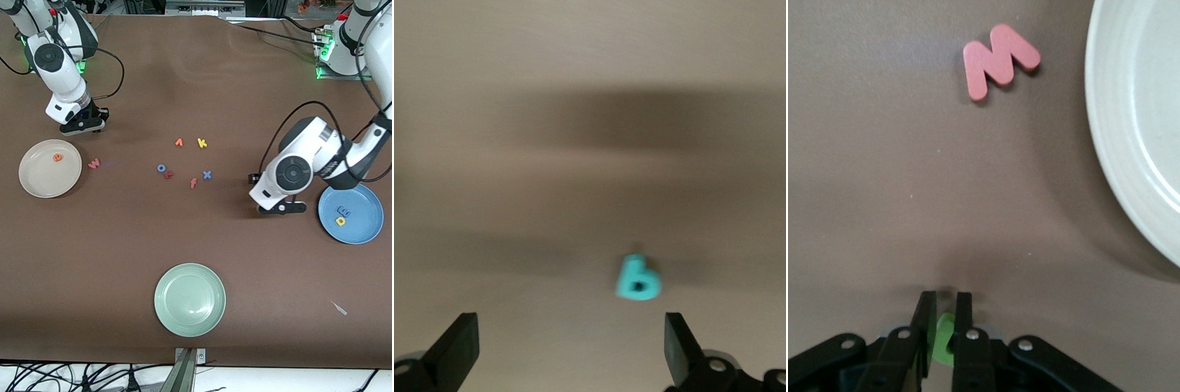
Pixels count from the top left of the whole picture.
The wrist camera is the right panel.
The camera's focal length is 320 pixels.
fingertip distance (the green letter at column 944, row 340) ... 1.5cm.
